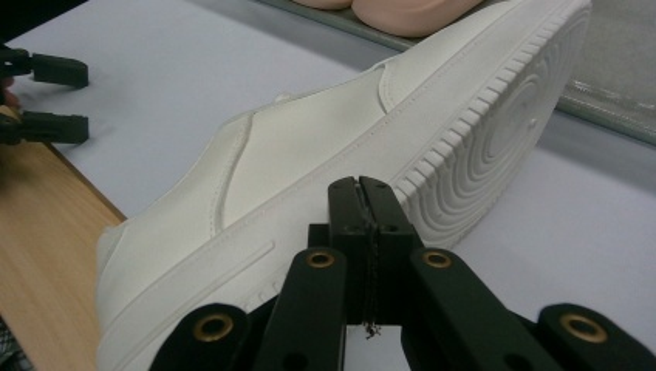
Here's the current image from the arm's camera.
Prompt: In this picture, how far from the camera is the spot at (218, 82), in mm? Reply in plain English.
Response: Somewhere near 307 mm.

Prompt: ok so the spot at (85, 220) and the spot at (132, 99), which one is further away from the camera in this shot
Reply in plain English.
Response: I'd go with the spot at (132, 99).

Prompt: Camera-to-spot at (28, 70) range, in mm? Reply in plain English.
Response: The depth is 294 mm.

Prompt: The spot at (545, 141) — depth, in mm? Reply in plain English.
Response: It's 235 mm away.

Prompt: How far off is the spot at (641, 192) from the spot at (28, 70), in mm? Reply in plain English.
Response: Looks like 477 mm.

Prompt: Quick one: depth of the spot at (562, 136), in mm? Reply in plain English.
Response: The spot at (562, 136) sits about 236 mm away.

